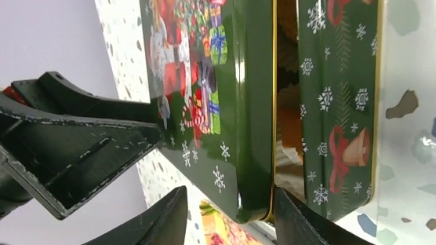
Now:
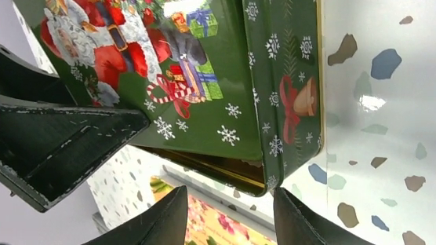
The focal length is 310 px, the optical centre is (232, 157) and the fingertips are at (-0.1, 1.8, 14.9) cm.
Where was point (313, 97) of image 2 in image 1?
[365, 148]
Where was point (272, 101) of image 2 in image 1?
[320, 151]
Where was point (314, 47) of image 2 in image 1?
[370, 99]
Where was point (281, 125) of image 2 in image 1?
[328, 174]
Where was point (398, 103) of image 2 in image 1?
out of view
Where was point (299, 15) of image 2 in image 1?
[356, 69]
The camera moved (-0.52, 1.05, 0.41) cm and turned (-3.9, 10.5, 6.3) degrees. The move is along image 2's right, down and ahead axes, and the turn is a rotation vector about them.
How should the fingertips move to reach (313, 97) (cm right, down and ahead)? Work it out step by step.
In image 1: (365, 148)
Lens distortion: small
With the camera's turn undone = (365, 148) rotated by (3.9, -10.5, -6.3) degrees = (300, 117)
Shift in y = 117 - 97 = 20 px
Pixels from centre = 117 - 157 = -40 px
Depth = (focal length · move down - pixels from centre · move ahead) / shift = (310 · 1.05 - (-40) · 0.41) / 20 = (325.5 - (-16.4)) / 20 = 341.9 / 20 = 17.1 cm
Right of the camera = (x - centre x) · depth / focal length = (313 - 232) · 17.1 / 310 = 4.5 cm
Down from the camera = (y - centre y) · depth / focal length = (97 - 157) · 17.1 / 310 = -3.3 cm
Offset = (right, down, depth) - fingertips = (4.5, -3.3, 17.1) - (-0.1, 1.8, 14.9) = (4.6, -5.1, 2.2) cm
Would closing now pinch that exact spot? no
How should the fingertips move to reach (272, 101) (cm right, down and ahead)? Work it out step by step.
In image 1: (320, 151)
Lens distortion: small
With the camera's turn undone = (320, 151) rotated by (3.9, -10.5, -6.3) degrees = (259, 124)
Shift in y = 124 - 101 = 23 px
Pixels from centre = 124 - 157 = -33 px
Depth = (focal length · move down - pixels from centre · move ahead) / shift = (310 · 1.05 - (-33) · 0.41) / 23 = (325.5 - (-13.53)) / 23 = 339.03 / 23 = 14.7 cm
Right of the camera = (x - centre x) · depth / focal length = (272 - 232) · 14.7 / 310 = 1.9 cm
Down from the camera = (y - centre y) · depth / focal length = (101 - 157) · 14.7 / 310 = -2.7 cm
Offset = (right, down, depth) - fingertips = (1.9, -2.7, 14.7) - (-0.1, 1.8, 14.9) = (2.0, -4.5, -0.2) cm
Would closing now pinch that exact spot? no
